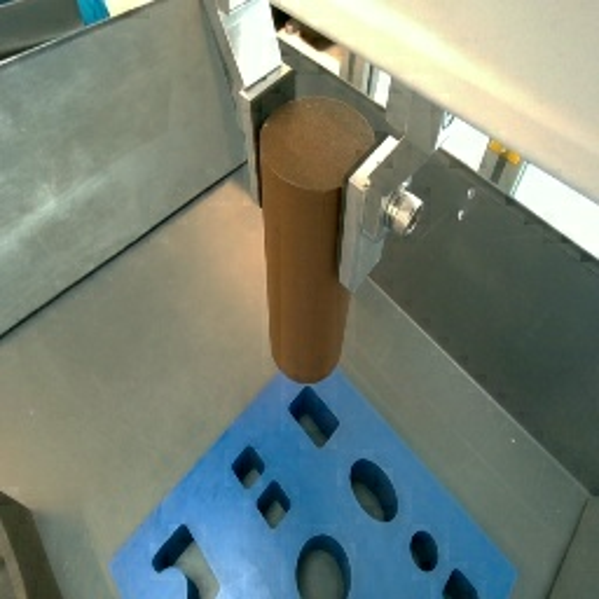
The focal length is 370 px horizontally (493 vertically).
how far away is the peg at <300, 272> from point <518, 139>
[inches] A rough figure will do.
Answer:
About 3 in.
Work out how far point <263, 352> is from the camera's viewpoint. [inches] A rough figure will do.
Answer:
Estimated at 17 in.
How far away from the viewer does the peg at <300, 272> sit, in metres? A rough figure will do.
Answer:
Roughly 0.13 m.
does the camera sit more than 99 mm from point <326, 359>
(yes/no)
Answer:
Yes
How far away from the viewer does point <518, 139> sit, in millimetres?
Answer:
Roughly 69 mm.
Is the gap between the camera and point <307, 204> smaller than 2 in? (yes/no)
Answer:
No
